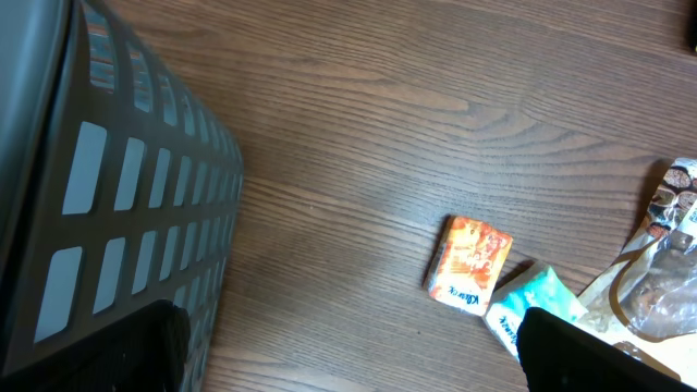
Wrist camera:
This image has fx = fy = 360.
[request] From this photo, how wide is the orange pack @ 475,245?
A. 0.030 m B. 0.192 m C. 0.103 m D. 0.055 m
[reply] D
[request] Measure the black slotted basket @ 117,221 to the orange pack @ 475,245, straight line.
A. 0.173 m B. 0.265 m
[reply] B
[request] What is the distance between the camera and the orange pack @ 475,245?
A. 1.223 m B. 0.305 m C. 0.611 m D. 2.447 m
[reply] B
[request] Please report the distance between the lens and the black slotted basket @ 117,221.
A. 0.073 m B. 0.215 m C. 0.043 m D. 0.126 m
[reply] D
